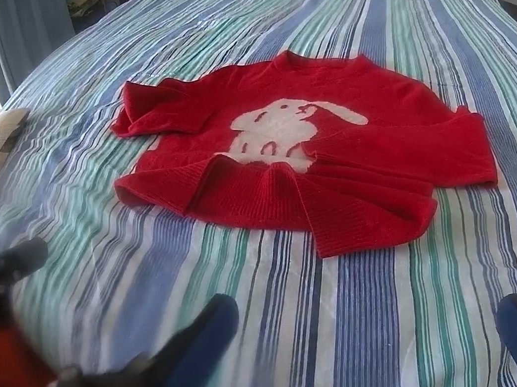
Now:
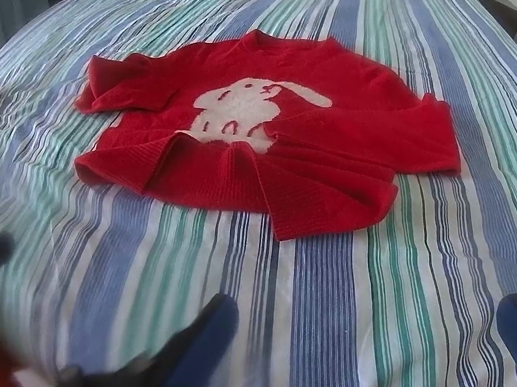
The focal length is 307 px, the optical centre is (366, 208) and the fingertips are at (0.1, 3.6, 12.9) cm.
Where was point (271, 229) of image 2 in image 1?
[314, 246]
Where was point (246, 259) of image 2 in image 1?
[290, 276]
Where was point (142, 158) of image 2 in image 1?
[182, 180]
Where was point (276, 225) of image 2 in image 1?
[319, 242]
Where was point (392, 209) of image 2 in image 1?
[432, 223]
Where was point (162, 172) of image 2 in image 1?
[203, 193]
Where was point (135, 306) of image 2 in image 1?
[179, 322]
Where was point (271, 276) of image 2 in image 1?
[314, 293]
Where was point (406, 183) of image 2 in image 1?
[444, 197]
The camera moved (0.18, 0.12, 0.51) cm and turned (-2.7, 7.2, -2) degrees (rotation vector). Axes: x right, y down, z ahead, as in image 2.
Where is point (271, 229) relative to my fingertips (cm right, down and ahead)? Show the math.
Same point in image 1: (314, 246)
Lens distortion: small
With the camera's turn undone = (314, 246) rotated by (2.7, -7.2, 2) degrees = (272, 230)
Parallax in x = 272 − 271 = 1 px, too small to triangulate
Estimated depth ≈ 26.0 cm
Right of the camera ≈ -8.4 cm
Down from the camera ≈ 1.9 cm
Offset = (right, down, depth) − fingertips = (-8.4, 1.9, 26.0) − (0.1, 3.6, 12.9) = (-8.5, -1.7, 13.1) cm
Would the fingertips close on that exact spot? no
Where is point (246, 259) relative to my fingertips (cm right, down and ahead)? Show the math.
Same point in image 1: (290, 276)
Lens distortion: small
With the camera's turn undone = (290, 276) rotated by (2.7, -7.2, 2) degrees = (246, 260)
Parallax in y = 260 − 259 = 1 px, too small to triangulate
Estimated depth ≈ 23.7 cm
Right of the camera ≈ -10.0 cm
Down from the camera ≈ 4.3 cm
Offset = (right, down, depth) − fingertips = (-10.0, 4.3, 23.7) − (0.1, 3.6, 12.9) = (-10.1, 0.7, 10.8) cm
Would the fingertips close on that exact spot? no
